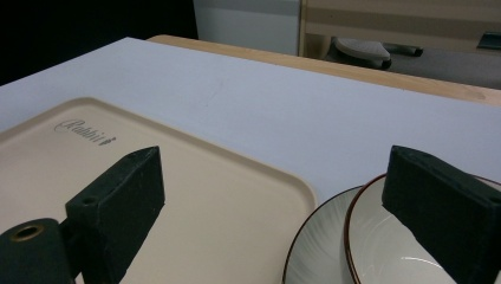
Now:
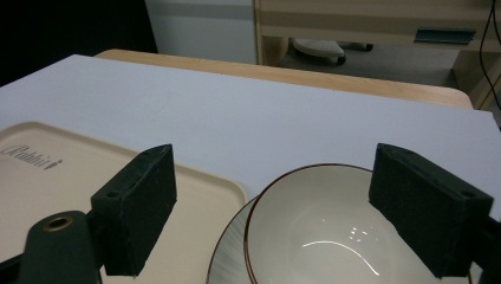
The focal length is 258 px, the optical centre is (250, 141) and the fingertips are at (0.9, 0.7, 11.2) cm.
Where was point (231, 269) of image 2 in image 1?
[306, 278]
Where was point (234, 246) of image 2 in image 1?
[309, 253]
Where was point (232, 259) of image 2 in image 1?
[307, 268]
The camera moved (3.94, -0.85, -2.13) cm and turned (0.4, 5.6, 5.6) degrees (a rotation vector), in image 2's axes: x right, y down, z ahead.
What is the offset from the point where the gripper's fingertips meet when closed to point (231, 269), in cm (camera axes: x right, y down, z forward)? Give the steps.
Same point in image 1: (306, 278)
Lens distortion: small
Without the rotation = (306, 278) rotated by (-0.4, -5.6, -5.6) degrees = (293, 273)
Disparity in x = 293 - 231 = 62 px
Pixels from centre = 293 - 250 = 43 px
Depth = (focal length · move right - pixels from centre · move ahead) / disparity = (258 · 3.94 - 43 · (-2.13)) / 62 = (1016.52 - (-91.59)) / 62 = 1108.11 / 62 = 17.9 cm
Right of the camera = (x - centre x) · depth / focal length = (231 - 250) · 17.9 / 258 = -1.3 cm
Down from the camera = (y - centre y) · depth / focal length = (269 - 141) · 17.9 / 258 = 8.9 cm
Offset = (right, down, depth) - fingertips = (-1.3, 8.9, 17.9) - (0.9, 0.7, 11.2) = (-2.2, 8.2, 6.7) cm
Between the fingers? no
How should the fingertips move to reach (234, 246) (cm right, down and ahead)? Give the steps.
Same point in image 1: (309, 253)
Lens distortion: small
Without the rotation = (309, 253) rotated by (-0.4, -5.6, -5.6) degrees = (294, 248)
Disparity in x = 294 - 234 = 60 px
Pixels from centre = 294 - 250 = 44 px
Depth = (focal length · move right - pixels from centre · move ahead) / disparity = (258 · 3.94 - 44 · (-2.13)) / 60 = (1016.52 - (-93.72)) / 60 = 1110.24 / 60 = 18.5 cm
Right of the camera = (x - centre x) · depth / focal length = (234 - 250) · 18.5 / 258 = -1.1 cm
Down from the camera = (y - centre y) · depth / focal length = (246 - 141) · 18.5 / 258 = 7.5 cm
Offset = (right, down, depth) - fingertips = (-1.1, 7.5, 18.5) - (0.9, 0.7, 11.2) = (-2.0, 6.8, 7.3) cm
Between the fingers? no
